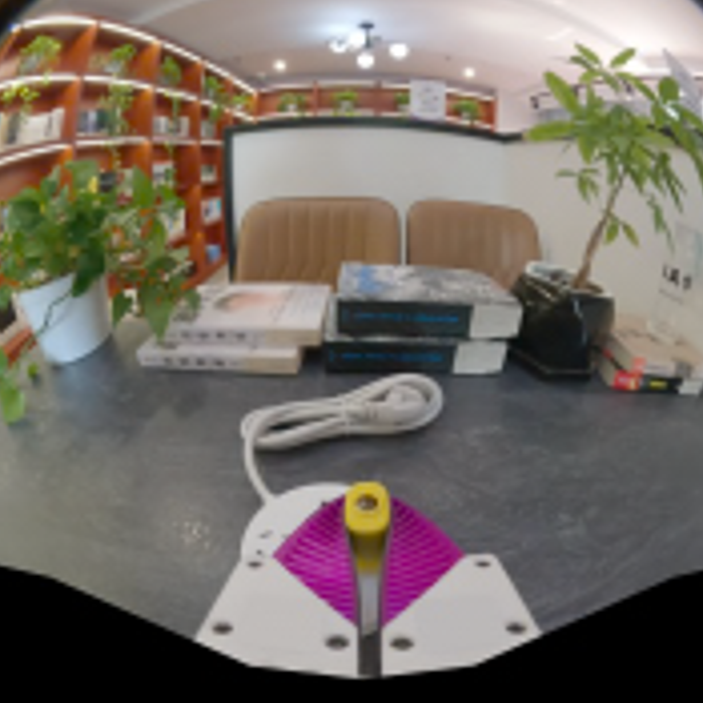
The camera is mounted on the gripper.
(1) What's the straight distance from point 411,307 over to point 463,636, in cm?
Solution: approx. 31.8 centimeters
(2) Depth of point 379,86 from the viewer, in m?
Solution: approx. 3.545 meters
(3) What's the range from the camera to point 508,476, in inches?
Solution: approx. 9.9 inches
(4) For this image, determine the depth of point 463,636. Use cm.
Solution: approx. 5.9 centimeters
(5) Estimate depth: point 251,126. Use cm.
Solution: approx. 117.5 centimeters
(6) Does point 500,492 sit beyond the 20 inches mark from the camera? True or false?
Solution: false
